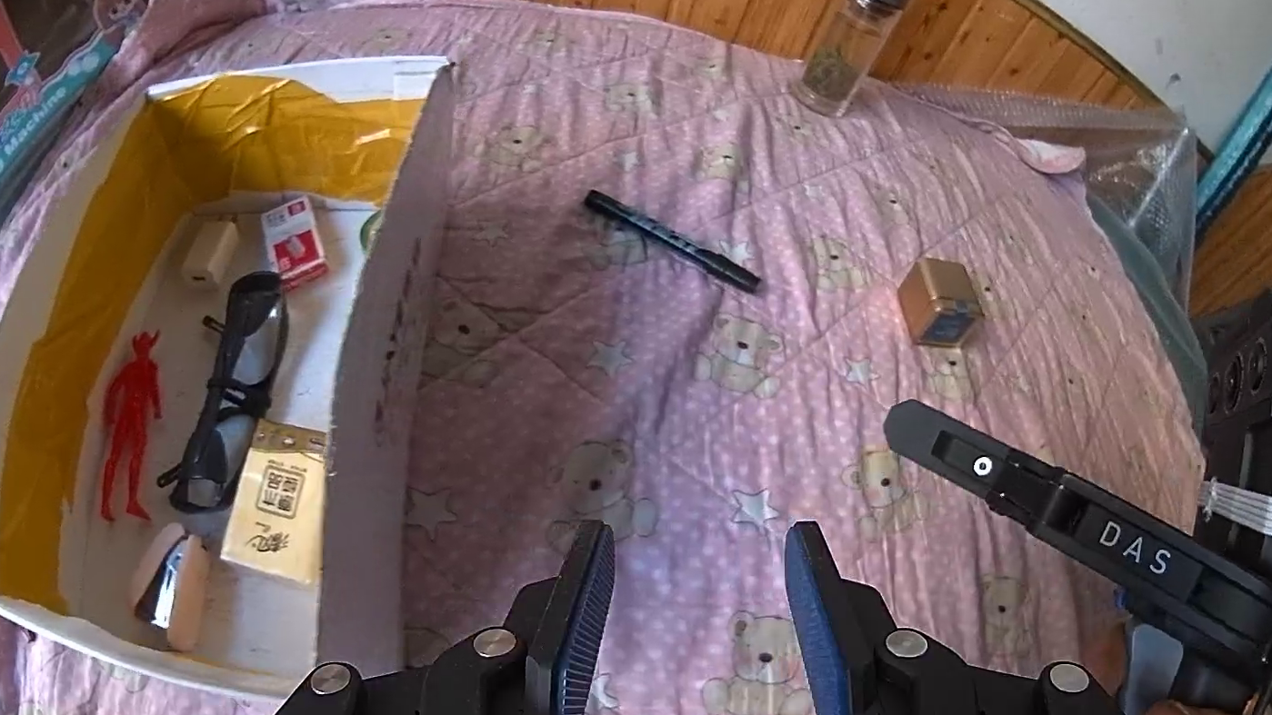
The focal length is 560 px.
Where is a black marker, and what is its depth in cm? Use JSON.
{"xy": [597, 201], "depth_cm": 37.3}
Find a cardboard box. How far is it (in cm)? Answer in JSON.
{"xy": [335, 131], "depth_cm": 26.4}
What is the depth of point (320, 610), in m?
0.115
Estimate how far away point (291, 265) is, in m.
0.272
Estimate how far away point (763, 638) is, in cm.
26.7
